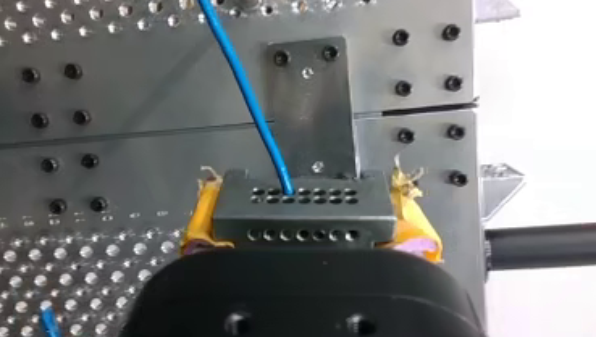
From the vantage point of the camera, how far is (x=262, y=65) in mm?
313

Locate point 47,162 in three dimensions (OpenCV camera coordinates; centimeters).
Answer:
(-17.4, -0.4, 34.2)

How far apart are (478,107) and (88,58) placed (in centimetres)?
26.8

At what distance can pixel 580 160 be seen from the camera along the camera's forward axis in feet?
1.131

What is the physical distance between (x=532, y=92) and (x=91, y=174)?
1.014 ft

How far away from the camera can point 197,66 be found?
0.318 m

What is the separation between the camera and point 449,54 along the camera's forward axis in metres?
0.309

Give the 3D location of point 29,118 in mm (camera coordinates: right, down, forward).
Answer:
(-184, -34, 339)

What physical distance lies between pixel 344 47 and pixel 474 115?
0.095 meters

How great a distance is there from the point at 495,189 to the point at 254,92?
6.87 inches

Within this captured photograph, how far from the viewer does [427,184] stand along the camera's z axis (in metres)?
0.328

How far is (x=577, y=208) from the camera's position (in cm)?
35.1

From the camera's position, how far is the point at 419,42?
1.018 feet

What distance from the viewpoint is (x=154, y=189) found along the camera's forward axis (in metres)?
0.338

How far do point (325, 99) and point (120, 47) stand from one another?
5.43 inches

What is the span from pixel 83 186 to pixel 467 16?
0.279m

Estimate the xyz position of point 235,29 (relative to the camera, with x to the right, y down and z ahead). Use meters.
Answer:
(-0.040, -0.088, 0.313)

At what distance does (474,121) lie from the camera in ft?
1.035

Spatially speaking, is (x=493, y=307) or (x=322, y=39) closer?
(x=322, y=39)

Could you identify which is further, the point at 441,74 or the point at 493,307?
the point at 493,307
